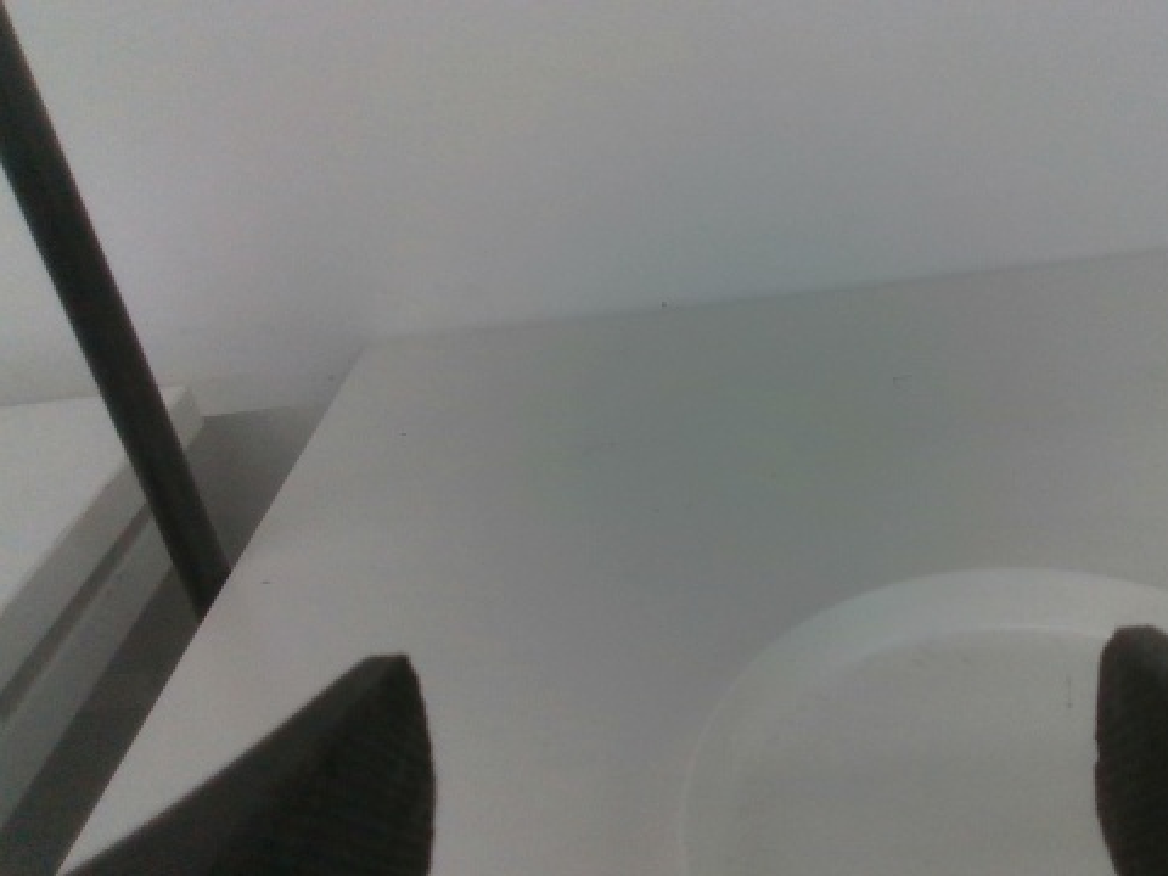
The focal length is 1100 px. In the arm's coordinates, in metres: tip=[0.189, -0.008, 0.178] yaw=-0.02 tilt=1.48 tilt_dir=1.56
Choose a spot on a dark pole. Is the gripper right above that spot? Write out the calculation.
Dark pole: at (10, 105)
Where the gripper would land: below the image
Offset right in the image ≈ -0.238 m
Offset up in the image ≈ 0.282 m
Image right, in the arm's axes = (cos(yaw), sin(yaw)) = (cos(-0.02), sin(-0.02)) = (1.000, -0.020)
Image up, in the arm's axes = (-sin(yaw), cos(yaw)) = (0.020, 1.000)
Move = offset right × image right + offset up × image up = -0.238 × (1.000, -0.020) + 0.282 × (0.020, 1.000) = (-0.232, 0.287) m
New position = tip + move = (0.189, -0.008) + (-0.232, 0.287) = (-0.043, 0.279) m
Length of the move = √((-0.232)² + 0.287²) = 0.369 m
Lined up (within 0.02 m)? 0.369 ≥ 0.02, so no
